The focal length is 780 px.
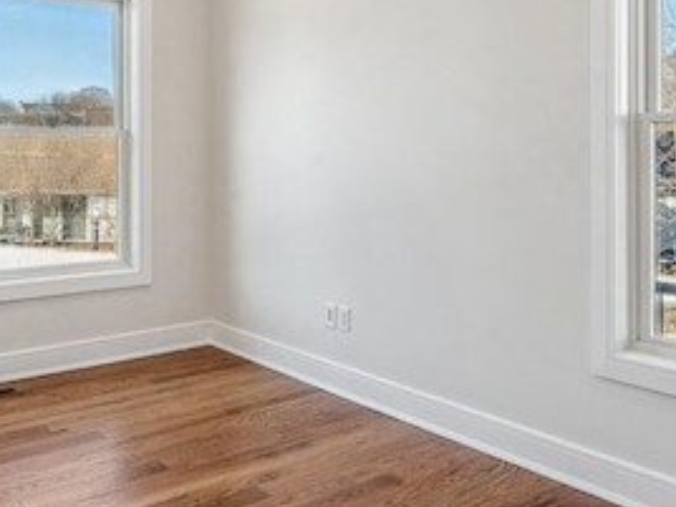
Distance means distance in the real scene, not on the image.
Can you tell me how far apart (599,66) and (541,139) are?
0.35 m

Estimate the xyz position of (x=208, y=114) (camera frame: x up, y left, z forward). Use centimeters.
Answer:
(87, 82, 476)

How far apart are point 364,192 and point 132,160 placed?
1.56 metres

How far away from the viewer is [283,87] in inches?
165

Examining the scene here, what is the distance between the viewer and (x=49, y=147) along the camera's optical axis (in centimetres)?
428

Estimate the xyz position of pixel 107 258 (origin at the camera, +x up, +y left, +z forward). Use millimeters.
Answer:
(-21, 1371, 4557)

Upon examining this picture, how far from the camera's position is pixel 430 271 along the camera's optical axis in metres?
3.49

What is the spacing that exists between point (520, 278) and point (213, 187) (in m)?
2.31

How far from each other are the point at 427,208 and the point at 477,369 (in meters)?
0.70

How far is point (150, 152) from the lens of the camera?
4.52 metres

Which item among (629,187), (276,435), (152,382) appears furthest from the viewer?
(152,382)

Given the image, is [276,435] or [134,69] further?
[134,69]

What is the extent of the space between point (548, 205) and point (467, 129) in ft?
1.57

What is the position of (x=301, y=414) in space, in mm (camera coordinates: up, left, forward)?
(-719, 180, 3707)

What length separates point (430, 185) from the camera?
11.3ft

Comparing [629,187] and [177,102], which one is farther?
[177,102]

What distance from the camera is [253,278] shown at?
180 inches

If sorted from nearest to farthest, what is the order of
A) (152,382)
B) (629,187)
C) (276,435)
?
(629,187), (276,435), (152,382)

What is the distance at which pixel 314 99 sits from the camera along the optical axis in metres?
4.01

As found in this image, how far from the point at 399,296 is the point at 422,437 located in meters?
0.61

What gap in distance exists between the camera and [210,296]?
4.91 meters

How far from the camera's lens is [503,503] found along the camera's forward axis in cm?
289

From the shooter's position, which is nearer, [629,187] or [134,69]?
[629,187]
